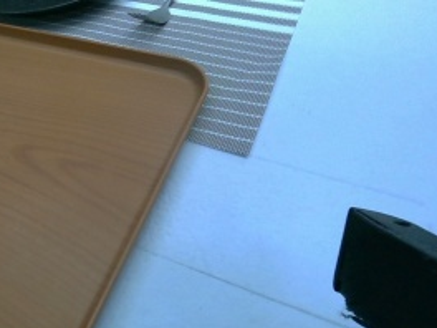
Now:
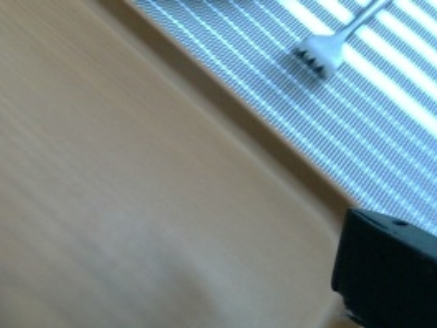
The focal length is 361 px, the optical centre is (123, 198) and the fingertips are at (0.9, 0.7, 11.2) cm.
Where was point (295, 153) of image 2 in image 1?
[154, 54]
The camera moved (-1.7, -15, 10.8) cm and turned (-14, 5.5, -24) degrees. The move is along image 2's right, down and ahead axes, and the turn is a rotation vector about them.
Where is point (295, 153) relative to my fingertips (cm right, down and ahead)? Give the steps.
Match in image 1: (154, 54)
Lens distortion: small
Without the rotation = (154, 54) rotated by (14, -5.5, 24) degrees = (204, -34)
Disparity in y = -34 − 153 = -187 px
Pixels from centre = -34 − 198 = -232 px
Depth = (focal length × move down − pixels from centre × move ahead) ÷ disparity = (361 × (-15) − (-232) × 10.8) ÷ (-187) = (-5415 − (-2505.6)) ÷ (-187) = -2909.4 ÷ (-187) = 15.6 cm
Right of the camera = (x − centre x) × depth ÷ focal length = (295 − 123) × 15.6 ÷ 361 = 7.4 cm
Down from the camera = (y − centre y) × depth ÷ focal length = (153 − 198) × 15.6 ÷ 361 = -1.9 cm
From the fingertips = (right, down, depth) − fingertips = (7.4, -1.9, 15.6) − (0.9, 0.7, 11.2) = (6.5, -2.6, 4.4) cm
Would the fingertips close on that exact spot? no
